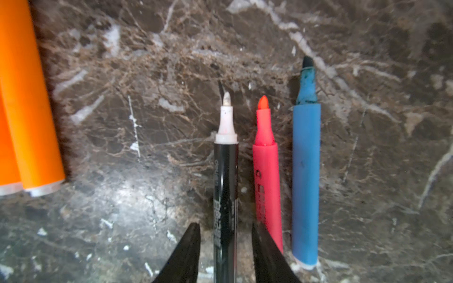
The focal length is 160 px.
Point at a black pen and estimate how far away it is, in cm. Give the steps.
Pixel: (225, 196)
Endpoints: (214, 186), (237, 187)
Size in the image = √((237 − 214)² + (187 − 186)²) = 23 px
Actual size ≈ 1.3 cm
Depth = focal length × actual size / size in the image = 160 × 1.3 / 23 = 9.0 cm
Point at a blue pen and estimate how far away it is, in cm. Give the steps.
Pixel: (306, 183)
Endpoints: (304, 268), (307, 56)
Size in the image = √((307 − 304)² + (268 − 56)²) = 212 px
Actual size ≈ 12.2 cm
Depth = focal length × actual size / size in the image = 160 × 12.2 / 212 = 9.2 cm
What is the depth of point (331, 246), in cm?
11.6
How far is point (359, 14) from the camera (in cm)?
9.9
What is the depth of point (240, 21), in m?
0.094
